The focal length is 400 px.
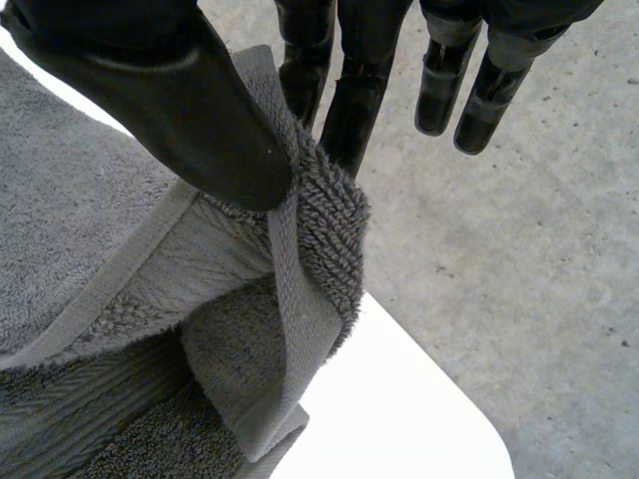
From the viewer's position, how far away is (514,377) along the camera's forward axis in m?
0.56

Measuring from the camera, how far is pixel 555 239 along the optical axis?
0.53 meters

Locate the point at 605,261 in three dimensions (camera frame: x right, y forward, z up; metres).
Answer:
(0.384, 0.517, -0.034)

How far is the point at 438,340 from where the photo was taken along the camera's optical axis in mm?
594

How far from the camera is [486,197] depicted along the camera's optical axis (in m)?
0.56

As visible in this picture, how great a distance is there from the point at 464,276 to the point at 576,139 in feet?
0.77

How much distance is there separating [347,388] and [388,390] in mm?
75

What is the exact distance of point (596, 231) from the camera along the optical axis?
51.7 centimetres

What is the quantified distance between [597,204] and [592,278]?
3.95 inches

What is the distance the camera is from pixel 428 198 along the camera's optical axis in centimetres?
58.3

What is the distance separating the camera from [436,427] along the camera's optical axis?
1.482 feet

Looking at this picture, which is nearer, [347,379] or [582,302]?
[347,379]

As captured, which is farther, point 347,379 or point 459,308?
point 459,308

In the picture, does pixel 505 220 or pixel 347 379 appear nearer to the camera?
pixel 347 379

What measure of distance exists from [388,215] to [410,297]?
131 mm

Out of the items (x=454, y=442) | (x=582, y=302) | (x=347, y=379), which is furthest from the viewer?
(x=582, y=302)

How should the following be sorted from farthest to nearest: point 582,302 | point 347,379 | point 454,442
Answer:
point 582,302, point 454,442, point 347,379

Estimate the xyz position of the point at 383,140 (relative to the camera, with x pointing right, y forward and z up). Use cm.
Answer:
(10.3, 59.7, 14.6)

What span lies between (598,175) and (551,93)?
0.12 m

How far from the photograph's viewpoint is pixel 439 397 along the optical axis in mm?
517

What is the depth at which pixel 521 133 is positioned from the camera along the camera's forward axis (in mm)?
537

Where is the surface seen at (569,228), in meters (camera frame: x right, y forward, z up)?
(0.343, 0.527, 0.011)

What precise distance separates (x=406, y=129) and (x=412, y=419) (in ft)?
1.29
